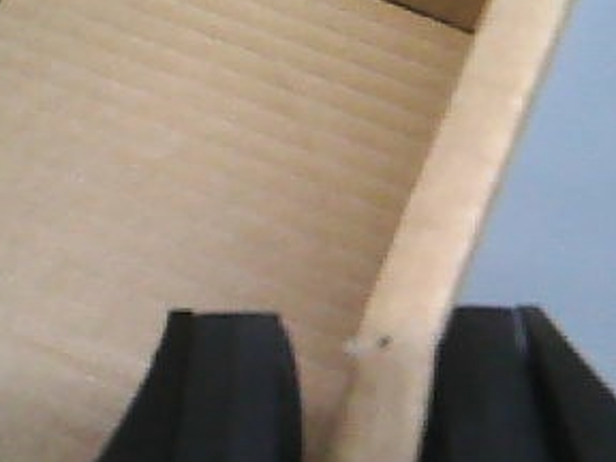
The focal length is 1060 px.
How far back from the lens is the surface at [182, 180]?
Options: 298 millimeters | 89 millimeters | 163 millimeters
298 millimeters

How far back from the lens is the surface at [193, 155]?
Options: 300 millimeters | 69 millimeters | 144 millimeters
300 millimeters

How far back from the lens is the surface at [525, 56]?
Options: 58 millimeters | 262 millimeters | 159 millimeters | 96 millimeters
96 millimeters

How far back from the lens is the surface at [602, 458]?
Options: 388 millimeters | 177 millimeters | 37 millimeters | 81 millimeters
81 millimeters

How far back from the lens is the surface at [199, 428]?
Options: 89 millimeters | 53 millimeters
89 millimeters

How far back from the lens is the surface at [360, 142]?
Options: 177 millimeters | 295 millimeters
295 millimeters

